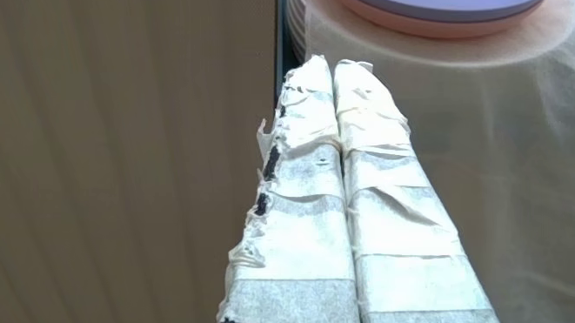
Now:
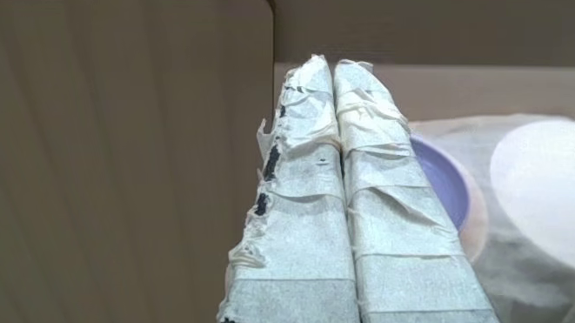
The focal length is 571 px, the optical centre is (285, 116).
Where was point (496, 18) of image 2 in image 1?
out of view
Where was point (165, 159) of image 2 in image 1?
out of view
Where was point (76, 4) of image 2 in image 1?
out of view
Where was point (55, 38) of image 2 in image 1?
out of view
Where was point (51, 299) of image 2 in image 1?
out of view
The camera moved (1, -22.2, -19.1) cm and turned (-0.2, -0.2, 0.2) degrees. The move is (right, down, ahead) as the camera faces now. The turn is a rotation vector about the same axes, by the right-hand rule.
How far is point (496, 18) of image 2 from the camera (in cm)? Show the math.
Match in image 1: out of view, so can't triangulate
Estimated depth ≈ 34.0 cm
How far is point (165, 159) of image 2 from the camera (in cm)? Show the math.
Match in image 1: out of view, so can't triangulate
Estimated depth ≈ 40.6 cm
